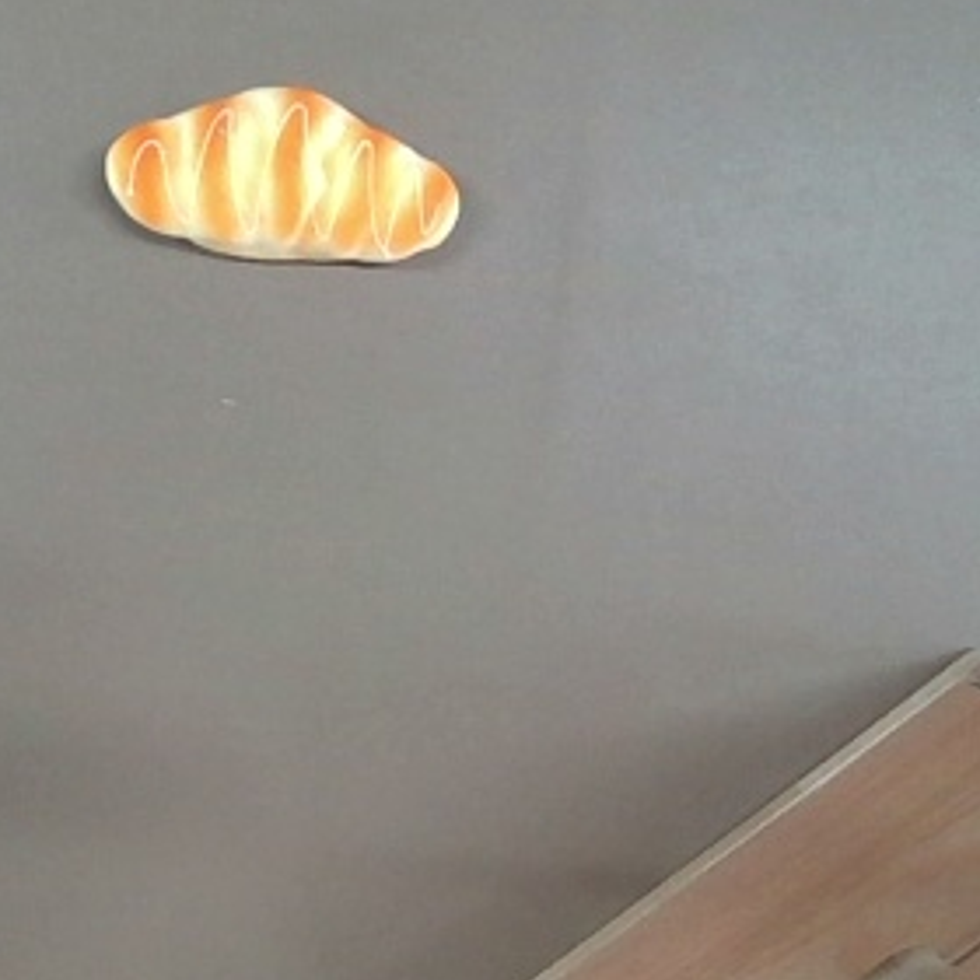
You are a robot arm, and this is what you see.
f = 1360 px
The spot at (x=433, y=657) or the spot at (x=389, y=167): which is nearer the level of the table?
It's the spot at (x=433, y=657).

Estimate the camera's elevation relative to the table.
The camera is at 55 centimeters.

